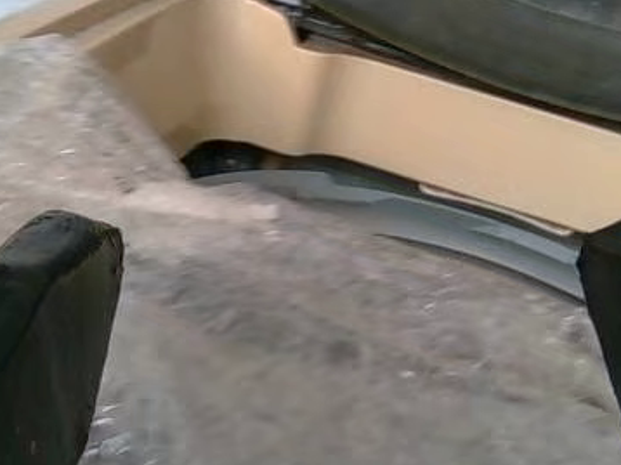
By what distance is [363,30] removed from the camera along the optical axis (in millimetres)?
395

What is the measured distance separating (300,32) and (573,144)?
17.2 cm

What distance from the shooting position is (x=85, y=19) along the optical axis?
0.919ft

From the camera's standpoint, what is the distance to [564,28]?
0.388 meters

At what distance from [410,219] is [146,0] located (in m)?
0.209

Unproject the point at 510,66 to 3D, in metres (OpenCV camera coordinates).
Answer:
(0.113, -0.094, 0.394)

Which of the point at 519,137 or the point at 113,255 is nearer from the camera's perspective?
the point at 113,255

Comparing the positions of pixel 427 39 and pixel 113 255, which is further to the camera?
pixel 427 39

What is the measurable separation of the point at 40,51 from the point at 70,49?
0.011 m

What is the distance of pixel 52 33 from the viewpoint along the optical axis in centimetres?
23.8

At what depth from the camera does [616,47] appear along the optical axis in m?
0.389

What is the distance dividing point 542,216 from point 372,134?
116 millimetres

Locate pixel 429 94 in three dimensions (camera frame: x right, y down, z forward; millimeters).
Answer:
(69, -81, 410)

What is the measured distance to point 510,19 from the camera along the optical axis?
15.32 inches

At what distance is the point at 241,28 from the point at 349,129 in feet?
0.288

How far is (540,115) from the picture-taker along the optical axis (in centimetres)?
40.6

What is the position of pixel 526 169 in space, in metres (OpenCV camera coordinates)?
(0.129, -0.038, 0.423)

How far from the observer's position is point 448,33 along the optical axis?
1.284ft

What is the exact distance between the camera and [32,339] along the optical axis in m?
0.068

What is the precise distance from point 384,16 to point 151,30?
0.135m
